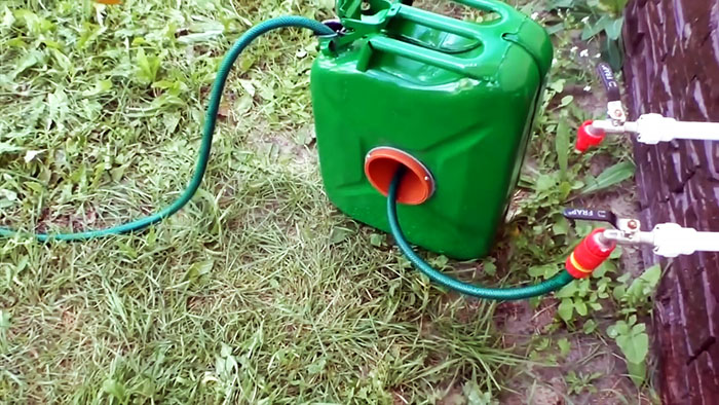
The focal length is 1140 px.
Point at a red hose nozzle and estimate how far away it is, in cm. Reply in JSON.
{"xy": [590, 255], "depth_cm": 158.2}
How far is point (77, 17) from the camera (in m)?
2.513
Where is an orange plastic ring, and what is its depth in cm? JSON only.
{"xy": [410, 181], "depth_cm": 199.3}
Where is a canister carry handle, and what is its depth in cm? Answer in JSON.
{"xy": [432, 58], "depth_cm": 174.9}
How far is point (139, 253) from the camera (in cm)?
212.4
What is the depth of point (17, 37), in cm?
248.3
